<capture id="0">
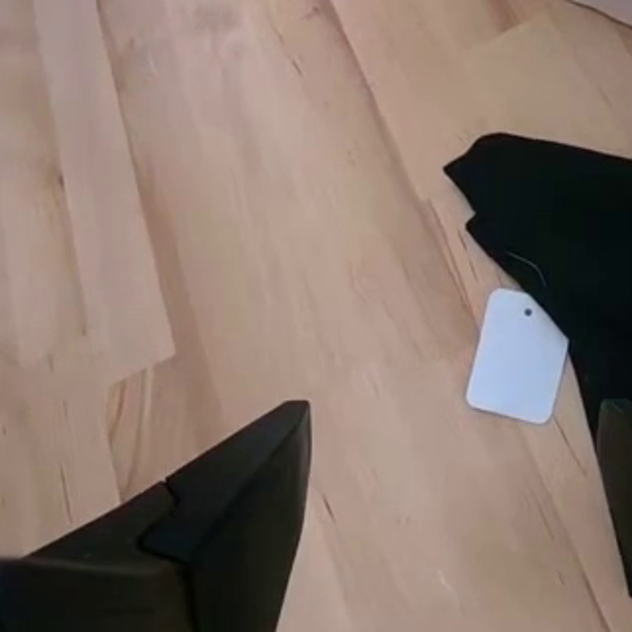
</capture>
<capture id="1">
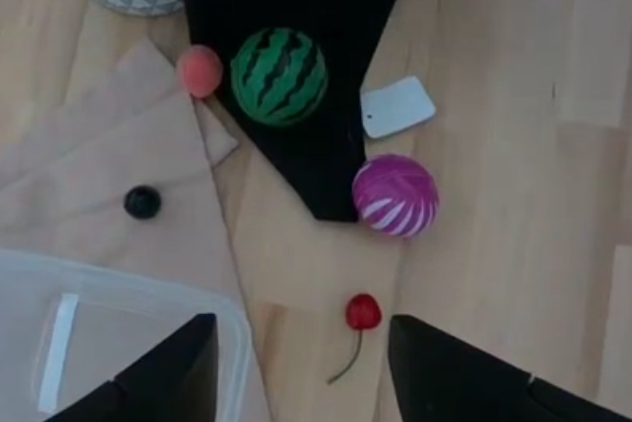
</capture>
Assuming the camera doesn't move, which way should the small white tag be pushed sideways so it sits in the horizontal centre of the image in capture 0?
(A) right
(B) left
B
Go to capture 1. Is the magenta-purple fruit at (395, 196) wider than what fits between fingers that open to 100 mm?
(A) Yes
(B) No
B
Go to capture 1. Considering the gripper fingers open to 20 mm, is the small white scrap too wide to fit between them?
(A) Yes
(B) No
A
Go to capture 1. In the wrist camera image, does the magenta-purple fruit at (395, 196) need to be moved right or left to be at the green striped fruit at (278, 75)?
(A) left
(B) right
A
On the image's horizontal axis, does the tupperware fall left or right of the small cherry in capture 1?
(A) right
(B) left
B
